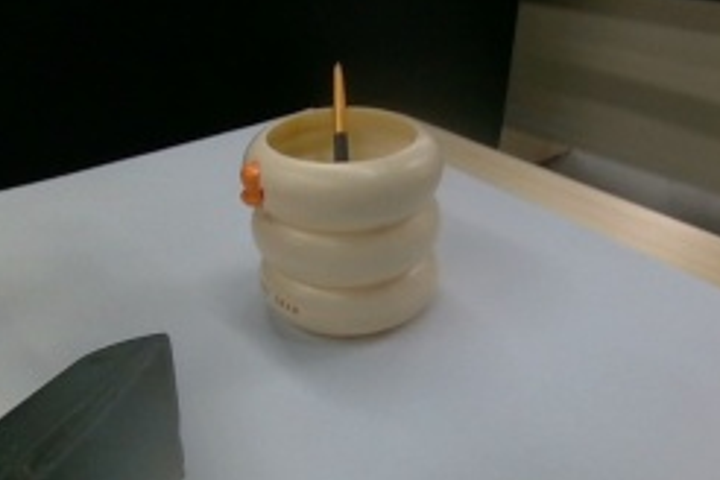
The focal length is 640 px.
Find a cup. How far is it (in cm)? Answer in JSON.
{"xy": [343, 220], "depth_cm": 29.9}
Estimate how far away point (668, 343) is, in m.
0.343
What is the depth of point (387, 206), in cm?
30.3
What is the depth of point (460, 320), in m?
0.360
